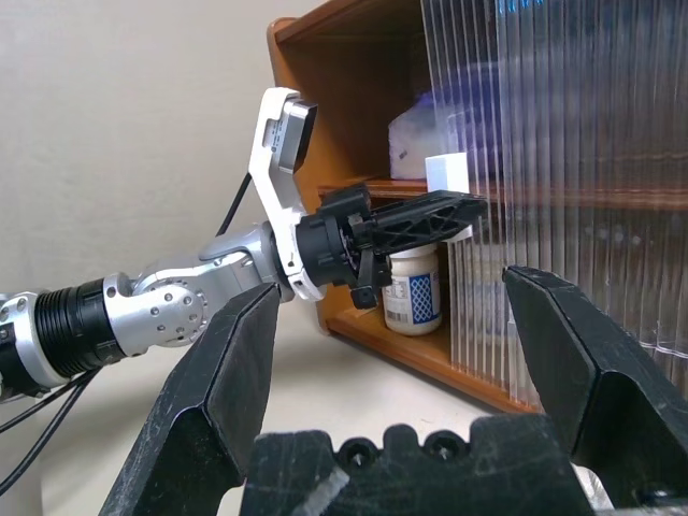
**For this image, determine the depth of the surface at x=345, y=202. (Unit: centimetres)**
The depth is 25.4cm.

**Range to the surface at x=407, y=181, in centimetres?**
I'd estimate 31.6cm.

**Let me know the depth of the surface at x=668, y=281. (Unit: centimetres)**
Roughly 19.3cm.

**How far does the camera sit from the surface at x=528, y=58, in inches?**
Its depth is about 8.7in.

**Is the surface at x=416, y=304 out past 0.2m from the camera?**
Yes.

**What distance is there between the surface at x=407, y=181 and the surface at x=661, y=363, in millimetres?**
It comes to 188mm.

